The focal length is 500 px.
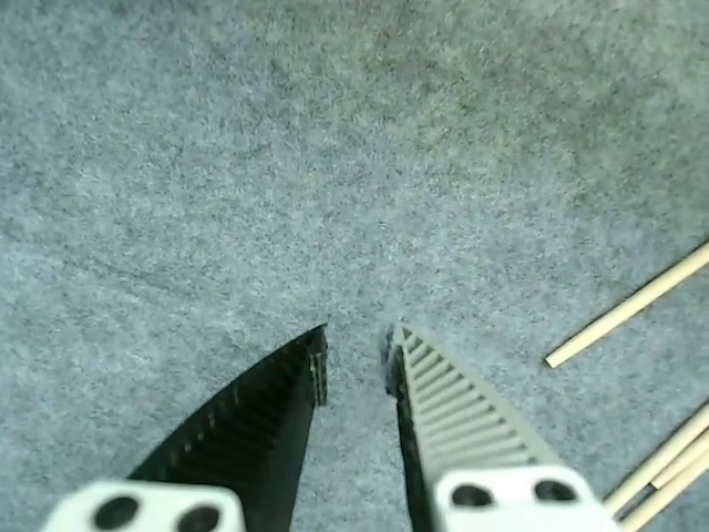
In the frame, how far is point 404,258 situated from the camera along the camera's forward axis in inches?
6.81

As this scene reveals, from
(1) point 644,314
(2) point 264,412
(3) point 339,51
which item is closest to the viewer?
(2) point 264,412

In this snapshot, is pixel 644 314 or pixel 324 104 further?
pixel 644 314

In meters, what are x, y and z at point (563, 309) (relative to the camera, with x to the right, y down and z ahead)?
(0.075, 0.016, 0.181)

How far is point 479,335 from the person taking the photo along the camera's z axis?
181 millimetres

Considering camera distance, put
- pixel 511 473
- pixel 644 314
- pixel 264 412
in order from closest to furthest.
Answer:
pixel 511 473 → pixel 264 412 → pixel 644 314

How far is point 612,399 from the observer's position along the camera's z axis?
19.2 cm

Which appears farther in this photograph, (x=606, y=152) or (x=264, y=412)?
(x=606, y=152)

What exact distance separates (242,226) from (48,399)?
0.098 meters

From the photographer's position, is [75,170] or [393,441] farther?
[393,441]

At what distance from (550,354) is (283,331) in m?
0.098

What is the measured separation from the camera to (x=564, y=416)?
192 mm

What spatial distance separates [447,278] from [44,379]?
0.149 metres

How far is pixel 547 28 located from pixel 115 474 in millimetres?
219

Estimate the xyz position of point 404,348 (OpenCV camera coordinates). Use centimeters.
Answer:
(1.2, 2.0, 12.1)

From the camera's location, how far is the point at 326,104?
0.530 ft

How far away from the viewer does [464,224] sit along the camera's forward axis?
0.171 m

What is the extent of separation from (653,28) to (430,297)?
0.367 feet

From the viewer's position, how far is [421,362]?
0.114m

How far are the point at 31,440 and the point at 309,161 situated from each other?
5.82 inches

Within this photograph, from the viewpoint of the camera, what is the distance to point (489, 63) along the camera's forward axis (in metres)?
0.160

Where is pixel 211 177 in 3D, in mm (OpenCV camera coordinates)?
(-48, -29, 166)

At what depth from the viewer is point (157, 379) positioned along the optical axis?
18.3 cm
